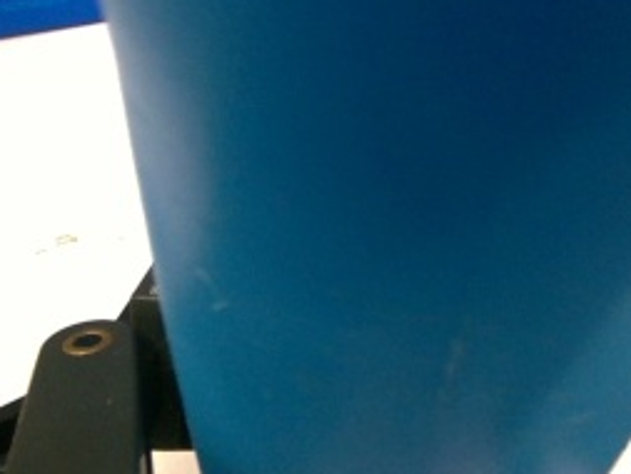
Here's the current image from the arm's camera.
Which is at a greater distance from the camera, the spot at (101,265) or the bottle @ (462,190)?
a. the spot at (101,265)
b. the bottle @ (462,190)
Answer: a
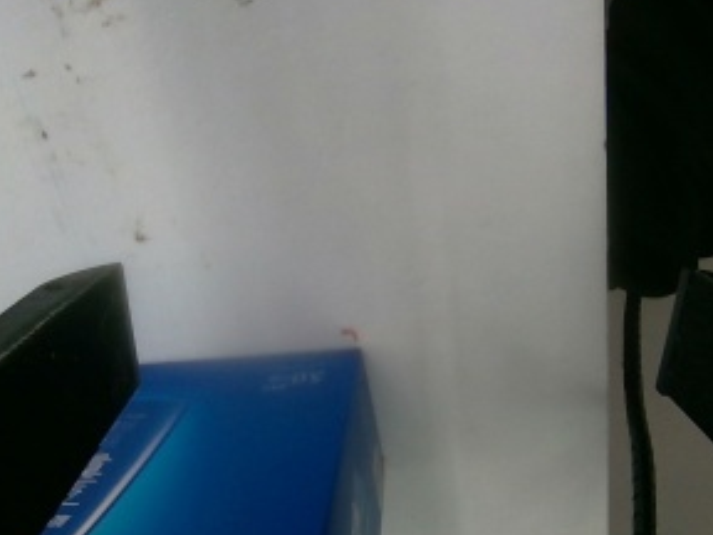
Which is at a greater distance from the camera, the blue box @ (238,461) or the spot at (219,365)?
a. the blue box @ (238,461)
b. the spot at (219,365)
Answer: b
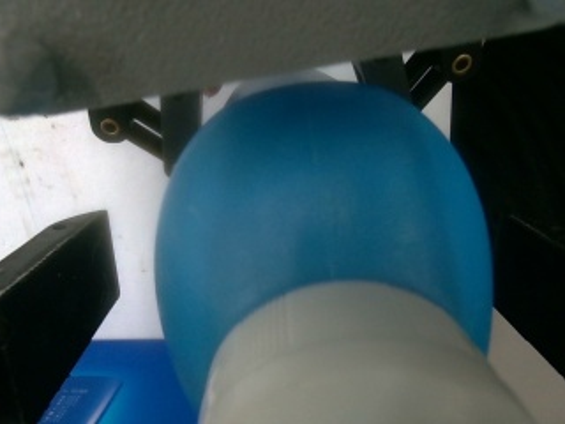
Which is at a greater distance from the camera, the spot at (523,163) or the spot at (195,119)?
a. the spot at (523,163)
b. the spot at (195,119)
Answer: a
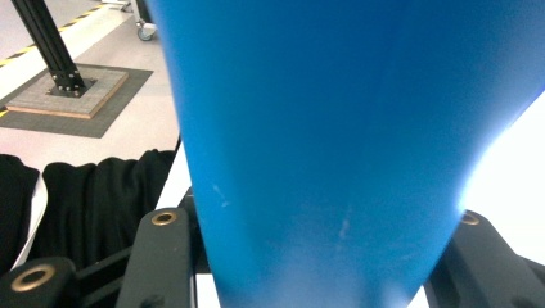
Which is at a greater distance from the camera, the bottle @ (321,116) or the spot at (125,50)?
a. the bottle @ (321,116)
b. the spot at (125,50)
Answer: b
